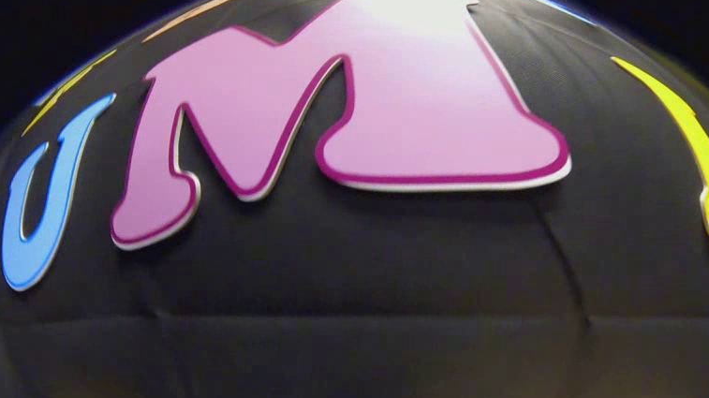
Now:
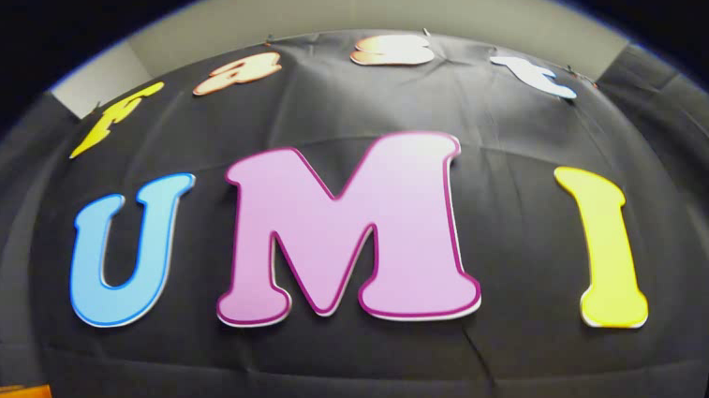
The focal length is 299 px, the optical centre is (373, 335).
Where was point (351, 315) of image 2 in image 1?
[305, 191]
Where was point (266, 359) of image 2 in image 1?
[172, 290]
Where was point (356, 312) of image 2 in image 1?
[313, 184]
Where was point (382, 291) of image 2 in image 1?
[363, 142]
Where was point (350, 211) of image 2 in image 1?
[303, 50]
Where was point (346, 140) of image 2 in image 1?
[306, 3]
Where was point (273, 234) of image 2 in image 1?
[181, 107]
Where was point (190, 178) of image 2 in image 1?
[111, 97]
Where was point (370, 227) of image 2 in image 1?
[336, 59]
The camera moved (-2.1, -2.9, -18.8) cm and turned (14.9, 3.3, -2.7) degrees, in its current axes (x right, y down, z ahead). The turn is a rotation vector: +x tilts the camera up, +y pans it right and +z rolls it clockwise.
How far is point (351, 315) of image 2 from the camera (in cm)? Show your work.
In image 1: (305, 191)
Lens distortion: too large to triangulate
Depth ≈ 36.5 cm
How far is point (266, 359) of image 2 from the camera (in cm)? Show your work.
In image 1: (172, 290)
Lens distortion: too large to triangulate
Depth ≈ 37.6 cm
